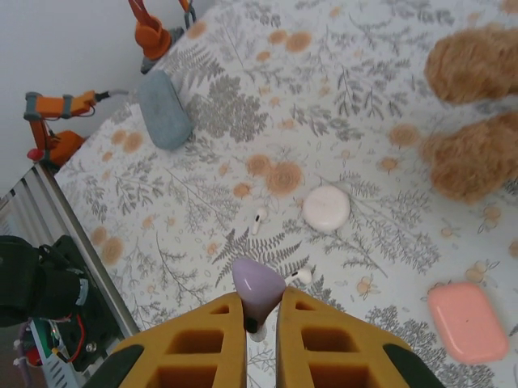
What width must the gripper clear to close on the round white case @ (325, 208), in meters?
0.050 m.
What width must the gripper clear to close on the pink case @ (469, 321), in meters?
0.045 m.
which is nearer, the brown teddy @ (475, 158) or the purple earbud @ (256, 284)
The purple earbud.
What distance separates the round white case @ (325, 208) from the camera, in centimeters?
33.2 cm.
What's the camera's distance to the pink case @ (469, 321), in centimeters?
25.0 cm.
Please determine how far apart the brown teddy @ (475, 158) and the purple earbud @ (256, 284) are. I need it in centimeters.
24.4 cm.
